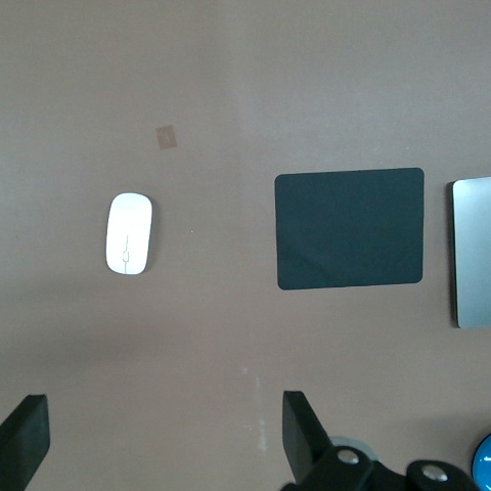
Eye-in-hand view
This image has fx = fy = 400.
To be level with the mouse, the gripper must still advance 0.39 meters.
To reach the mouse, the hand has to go left.
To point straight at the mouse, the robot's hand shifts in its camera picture up.
